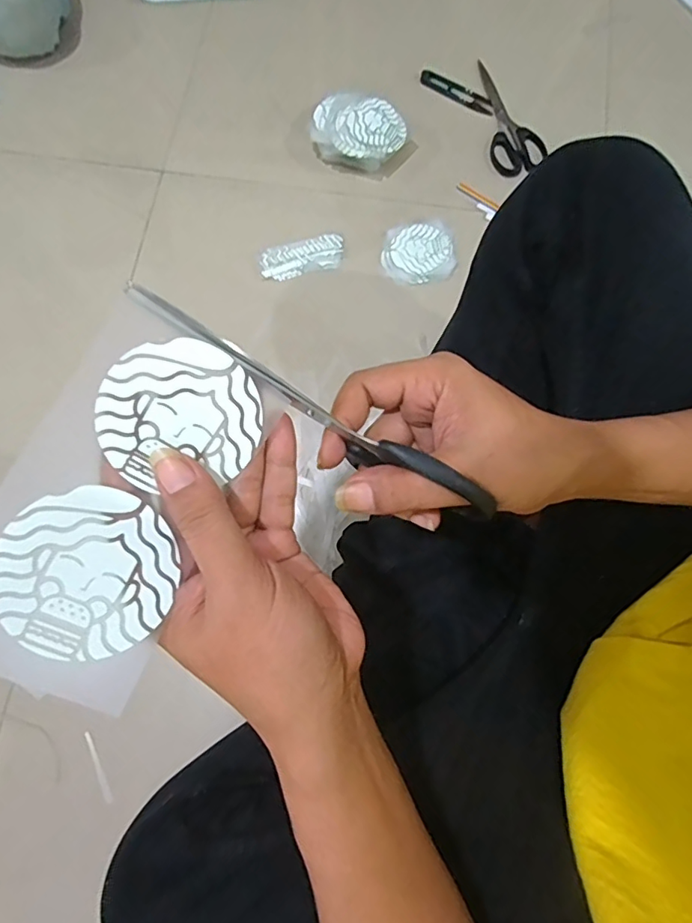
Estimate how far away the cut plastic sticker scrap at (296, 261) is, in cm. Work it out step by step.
Edges: (259, 268), (344, 247)
True span ≈ 11.4 cm
Span in the image = √((344 − 259)² + (268 − 247)²) = 88 px
Focal length ≈ 520 px
Distance = focal length × true span / span in the image = 520 × 11.4 / 88 = 67.4 cm
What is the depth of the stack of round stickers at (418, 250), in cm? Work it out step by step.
Edges: (380, 256), (456, 256)
True span ≈ 9.9 cm
Span in the image = 456 − 380 = 76 px
Distance = focal length × true span / span in the image = 520 × 9.9 / 76 = 67.7 cm
